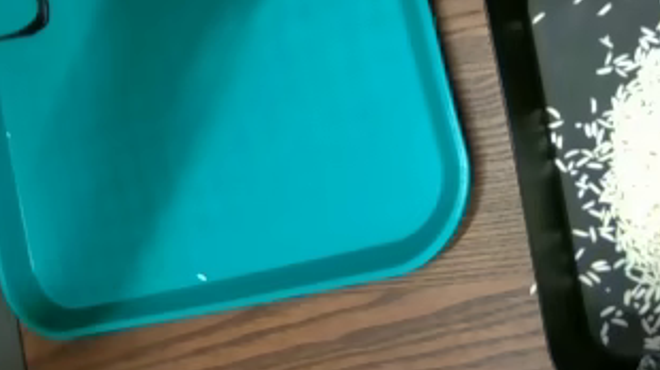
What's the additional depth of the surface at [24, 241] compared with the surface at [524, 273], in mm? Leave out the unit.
124
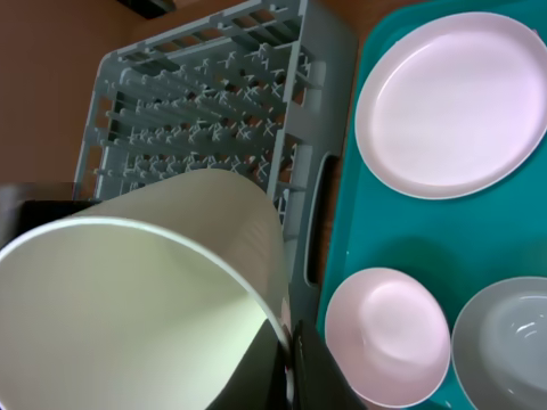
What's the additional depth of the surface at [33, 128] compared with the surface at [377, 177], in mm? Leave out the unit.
376
